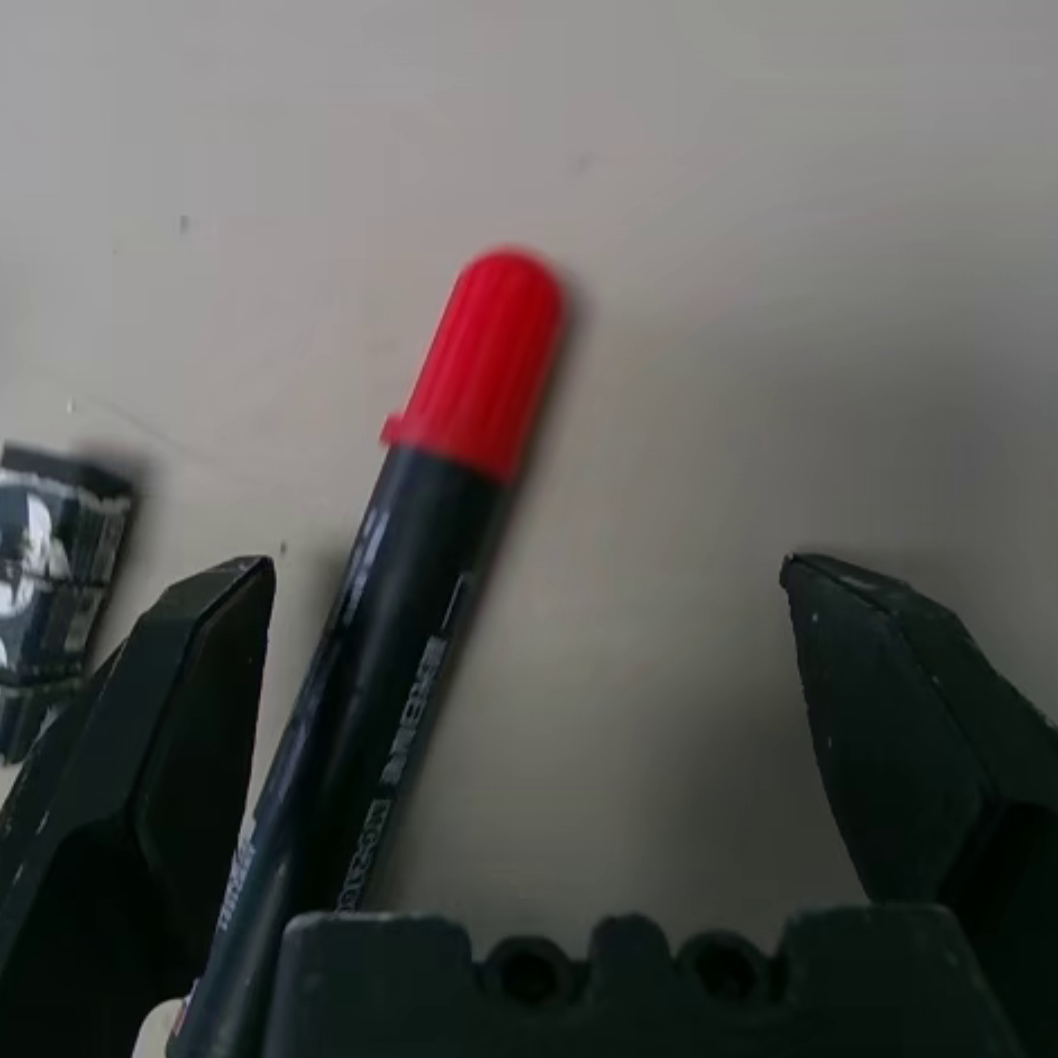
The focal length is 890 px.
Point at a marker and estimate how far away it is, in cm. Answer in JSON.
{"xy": [315, 832], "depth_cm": 11.7}
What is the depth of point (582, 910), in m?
0.118
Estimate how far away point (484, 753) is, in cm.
12.3
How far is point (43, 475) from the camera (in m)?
0.128
